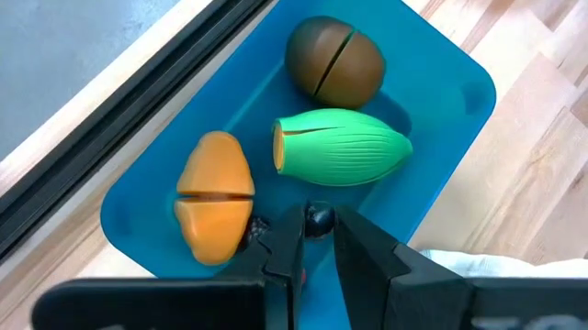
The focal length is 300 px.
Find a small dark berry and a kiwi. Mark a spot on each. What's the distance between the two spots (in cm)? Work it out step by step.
Small dark berry: at (318, 218), depth ~ 10.0 cm
Kiwi: at (334, 62), depth ~ 17.4 cm
Offset in the image plane ~ 8.0 cm
Depth offset = 17.4 - 10.0 = 7.4 cm
Straight-line distance = sqrt(offset in the image plane**2 + depth offset**2) = sqrt(8.0**2 + 7.4**2) = 10.9 cm
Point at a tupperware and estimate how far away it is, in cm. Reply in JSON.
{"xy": [441, 101], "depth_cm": 19.4}
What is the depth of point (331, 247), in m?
0.210
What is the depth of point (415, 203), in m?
0.163
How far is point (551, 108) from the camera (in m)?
0.248
